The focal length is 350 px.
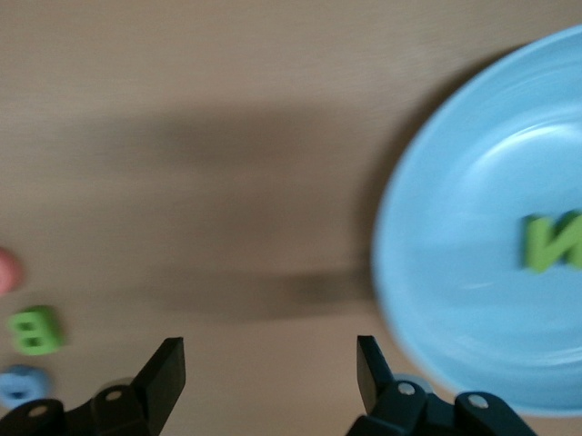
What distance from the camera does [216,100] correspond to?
0.594 feet

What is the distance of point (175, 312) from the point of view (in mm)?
219

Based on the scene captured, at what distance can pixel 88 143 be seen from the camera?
19.2 centimetres

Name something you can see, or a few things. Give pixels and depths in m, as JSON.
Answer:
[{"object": "blue plate", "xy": [454, 228], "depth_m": 0.184}]

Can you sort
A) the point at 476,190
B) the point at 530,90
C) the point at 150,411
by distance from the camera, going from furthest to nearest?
the point at 476,190, the point at 530,90, the point at 150,411

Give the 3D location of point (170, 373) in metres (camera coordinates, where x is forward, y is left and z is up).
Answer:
(0.136, 0.048, -0.060)

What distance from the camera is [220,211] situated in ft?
0.650

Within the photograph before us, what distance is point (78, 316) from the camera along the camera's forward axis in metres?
0.225

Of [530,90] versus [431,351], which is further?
[431,351]

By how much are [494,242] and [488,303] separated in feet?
0.121

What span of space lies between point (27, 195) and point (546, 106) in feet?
0.913

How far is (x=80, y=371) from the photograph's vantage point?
0.779 ft

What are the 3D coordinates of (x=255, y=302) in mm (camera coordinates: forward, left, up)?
(213, 23, -50)

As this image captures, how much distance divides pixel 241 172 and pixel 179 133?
3.8 cm

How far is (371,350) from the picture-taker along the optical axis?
13.6cm

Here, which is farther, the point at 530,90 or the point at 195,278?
the point at 195,278

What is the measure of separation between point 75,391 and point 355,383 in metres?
0.193

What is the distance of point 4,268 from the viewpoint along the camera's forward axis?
211 mm
